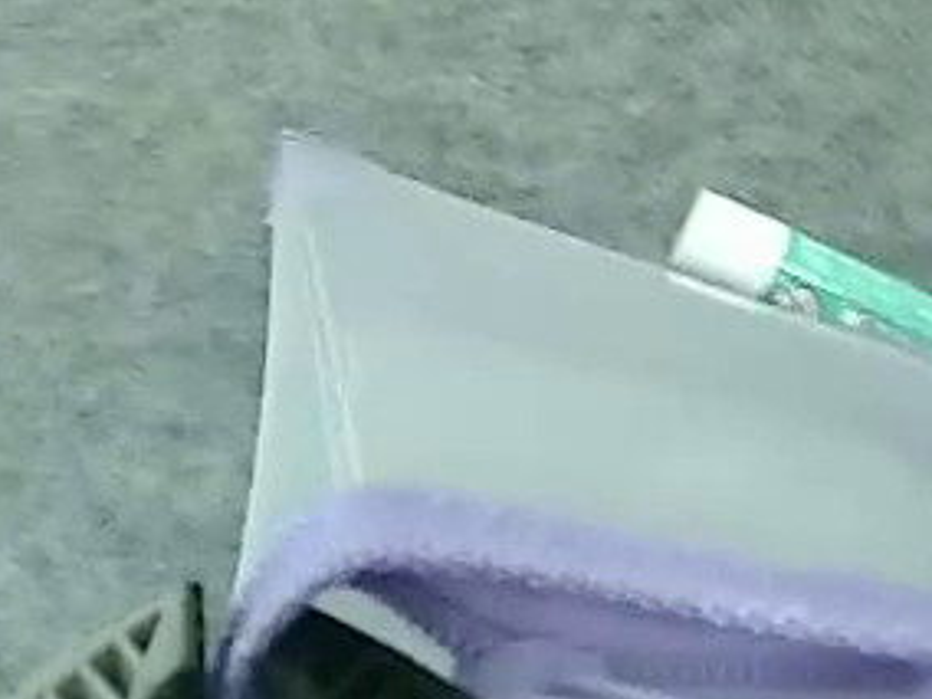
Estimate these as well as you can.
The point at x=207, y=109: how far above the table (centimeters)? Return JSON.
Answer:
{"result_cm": 0.0}
